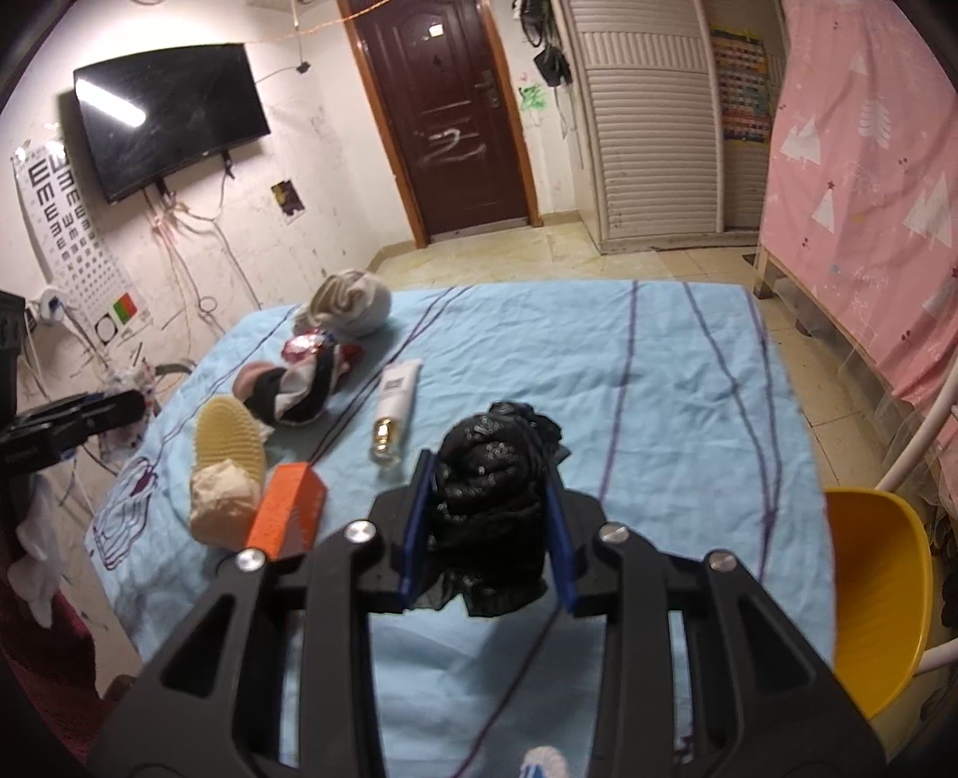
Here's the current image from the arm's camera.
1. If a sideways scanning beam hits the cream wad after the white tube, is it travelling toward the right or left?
left
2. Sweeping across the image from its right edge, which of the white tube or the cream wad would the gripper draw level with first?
the white tube
